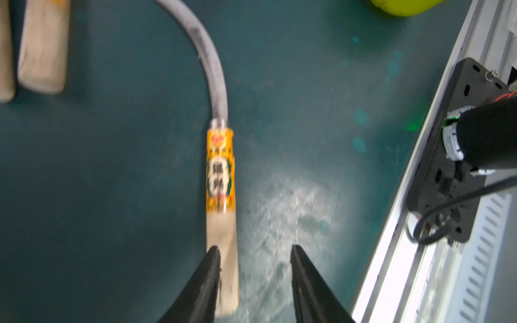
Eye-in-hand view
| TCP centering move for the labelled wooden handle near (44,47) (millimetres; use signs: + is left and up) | [153, 95] |
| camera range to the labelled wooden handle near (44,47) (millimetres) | 130 |
